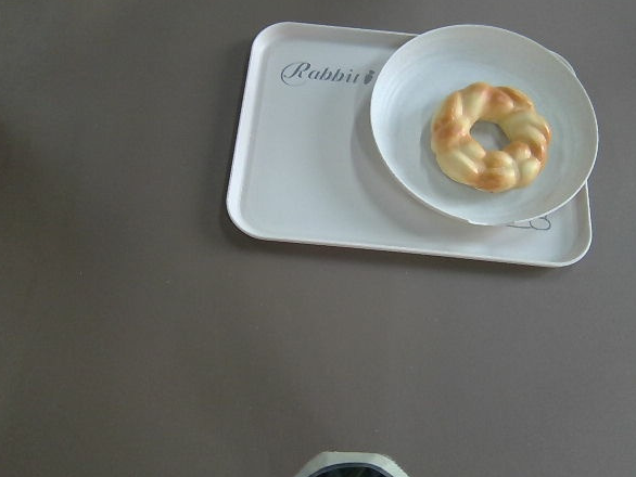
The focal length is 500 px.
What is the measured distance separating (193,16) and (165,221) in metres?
0.215

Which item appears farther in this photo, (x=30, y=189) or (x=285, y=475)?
(x=30, y=189)

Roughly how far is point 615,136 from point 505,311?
20.8 centimetres

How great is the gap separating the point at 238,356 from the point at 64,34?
349 millimetres

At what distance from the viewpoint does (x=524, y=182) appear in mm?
420

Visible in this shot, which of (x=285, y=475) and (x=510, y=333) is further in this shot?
(x=510, y=333)

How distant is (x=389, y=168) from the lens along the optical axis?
0.428 m

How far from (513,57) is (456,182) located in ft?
0.461

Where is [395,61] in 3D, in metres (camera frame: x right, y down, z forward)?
(0.070, -0.159, 0.456)

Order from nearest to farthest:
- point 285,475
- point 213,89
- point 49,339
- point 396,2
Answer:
point 285,475 → point 49,339 → point 213,89 → point 396,2

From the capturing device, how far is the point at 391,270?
41.4 centimetres

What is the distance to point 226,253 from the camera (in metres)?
0.413

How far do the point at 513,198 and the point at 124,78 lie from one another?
0.366m

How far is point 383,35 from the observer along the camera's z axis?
484mm

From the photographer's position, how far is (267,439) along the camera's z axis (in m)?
0.366

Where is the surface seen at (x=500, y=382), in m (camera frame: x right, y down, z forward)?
(0.141, 0.111, 0.387)

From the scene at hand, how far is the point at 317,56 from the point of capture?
482mm

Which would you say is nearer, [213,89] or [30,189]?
[30,189]

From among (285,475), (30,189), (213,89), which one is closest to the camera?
(285,475)

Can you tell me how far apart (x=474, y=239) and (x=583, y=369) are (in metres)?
0.132

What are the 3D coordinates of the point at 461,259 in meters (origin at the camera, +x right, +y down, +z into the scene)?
(0.120, 0.018, 0.420)

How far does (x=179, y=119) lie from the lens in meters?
0.455

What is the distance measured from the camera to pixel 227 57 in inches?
18.87
